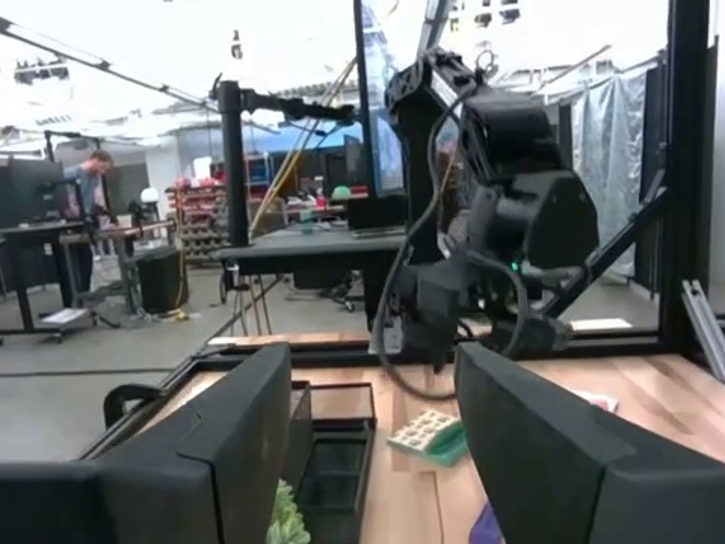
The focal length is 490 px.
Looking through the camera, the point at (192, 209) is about 4598 millimeters away.
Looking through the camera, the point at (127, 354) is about 3083 millimeters away.
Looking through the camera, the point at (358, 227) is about 1212 millimeters away.
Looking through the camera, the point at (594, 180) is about 4099 millimeters away.
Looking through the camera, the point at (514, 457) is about 80 millimeters away.
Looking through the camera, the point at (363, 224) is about 1206 millimeters away.
